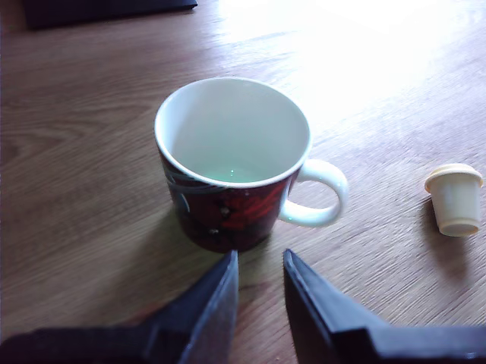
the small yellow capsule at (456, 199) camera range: 9.2 inches
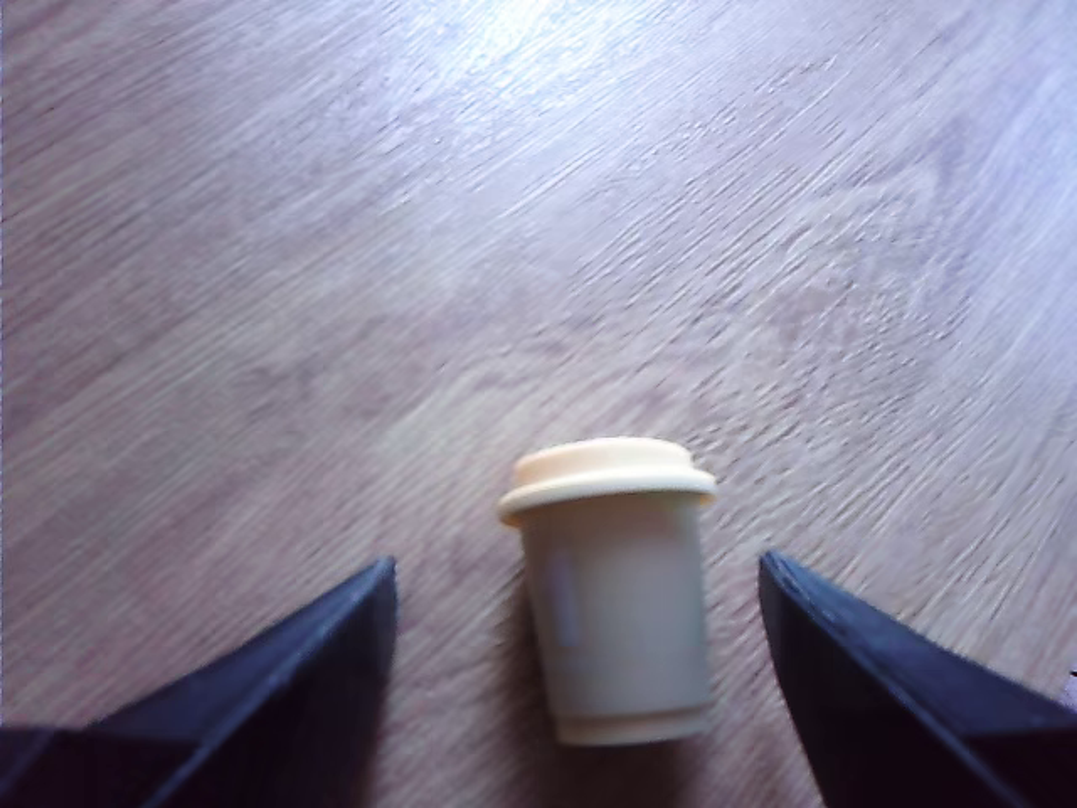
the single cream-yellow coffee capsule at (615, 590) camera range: 4.5 inches
